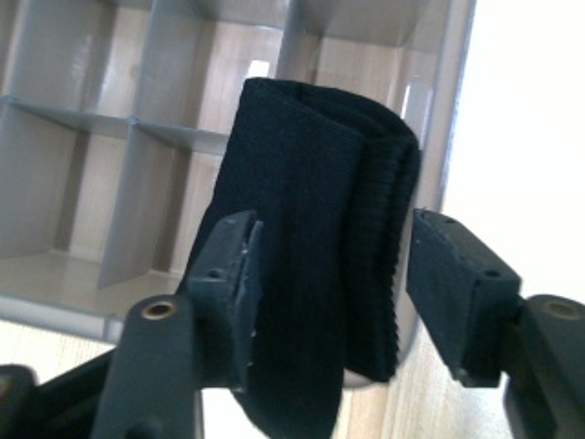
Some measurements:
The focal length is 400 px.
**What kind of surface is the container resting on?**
A light wood-grain surface

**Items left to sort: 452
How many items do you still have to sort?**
452 items

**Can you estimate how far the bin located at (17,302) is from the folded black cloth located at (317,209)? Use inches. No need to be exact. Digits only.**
4

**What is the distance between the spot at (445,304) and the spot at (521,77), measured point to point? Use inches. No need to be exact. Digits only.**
7

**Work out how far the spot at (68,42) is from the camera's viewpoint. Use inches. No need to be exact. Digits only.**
8

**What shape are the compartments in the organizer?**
Roughly rectangular

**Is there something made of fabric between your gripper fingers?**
Yes, there is a piece of dark fabric between them.

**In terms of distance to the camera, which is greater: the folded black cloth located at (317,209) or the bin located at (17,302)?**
bin

